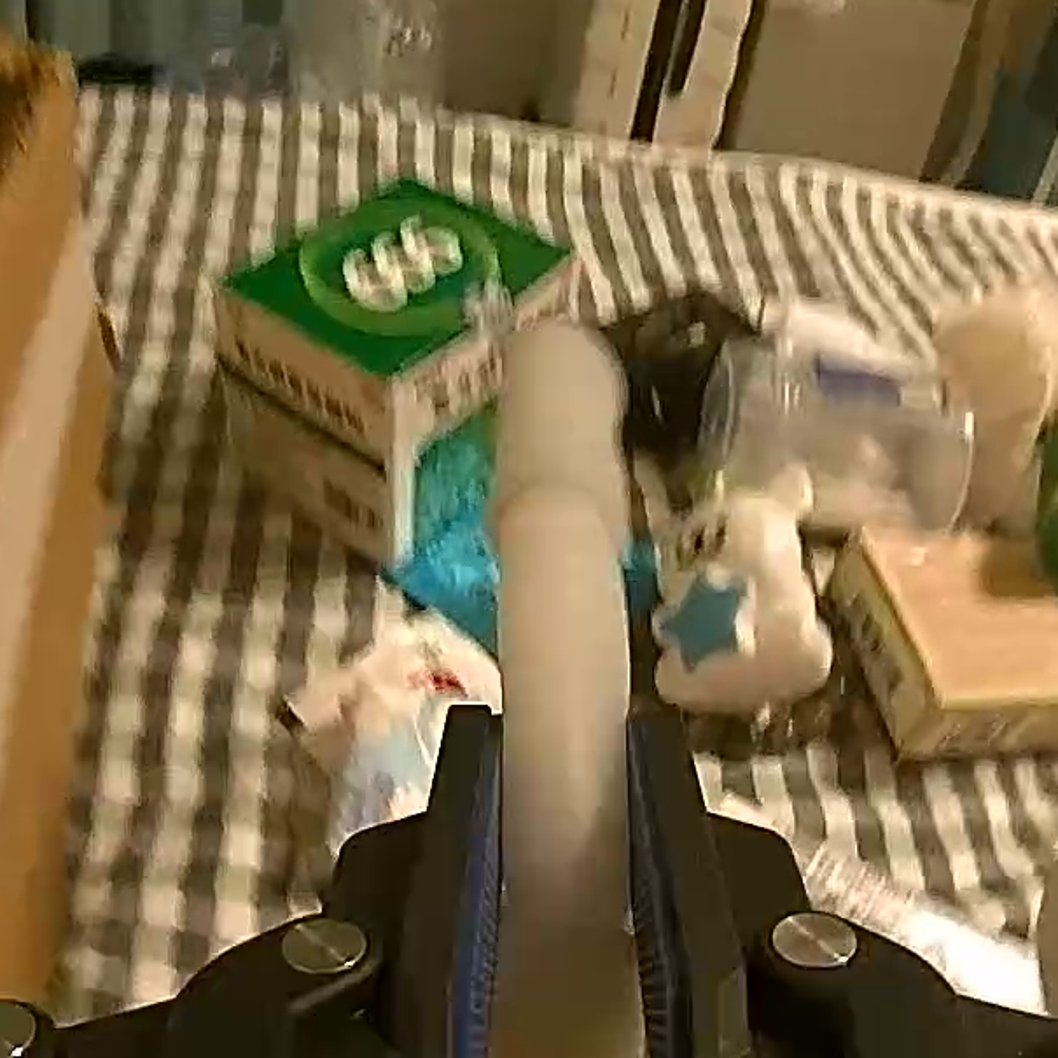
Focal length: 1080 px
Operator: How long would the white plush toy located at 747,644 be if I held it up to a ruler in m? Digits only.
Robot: 0.068
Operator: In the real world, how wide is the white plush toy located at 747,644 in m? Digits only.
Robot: 0.043
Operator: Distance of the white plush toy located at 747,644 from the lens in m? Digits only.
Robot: 0.284
